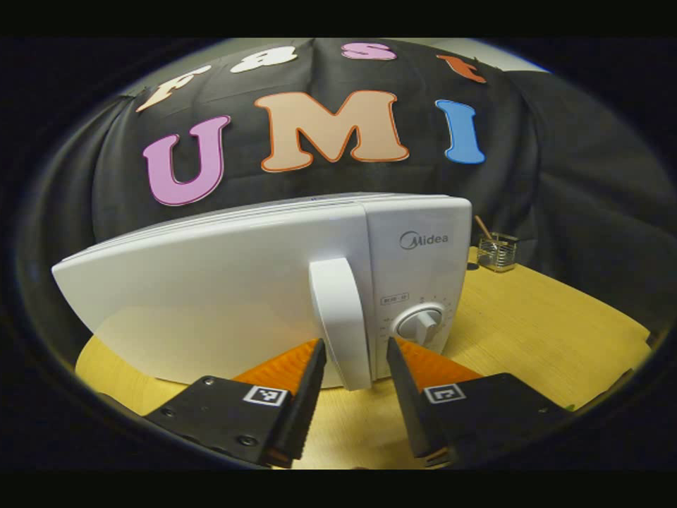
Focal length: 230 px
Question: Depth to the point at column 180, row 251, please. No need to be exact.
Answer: 0.12 metres.

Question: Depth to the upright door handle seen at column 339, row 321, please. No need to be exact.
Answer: 0.11 metres.

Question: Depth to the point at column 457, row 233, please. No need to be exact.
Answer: 0.14 metres.

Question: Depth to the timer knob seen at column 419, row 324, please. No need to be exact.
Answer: 0.15 metres.

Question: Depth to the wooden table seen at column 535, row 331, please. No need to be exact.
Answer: 0.22 metres.

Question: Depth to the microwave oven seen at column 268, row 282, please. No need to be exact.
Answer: 0.13 metres.

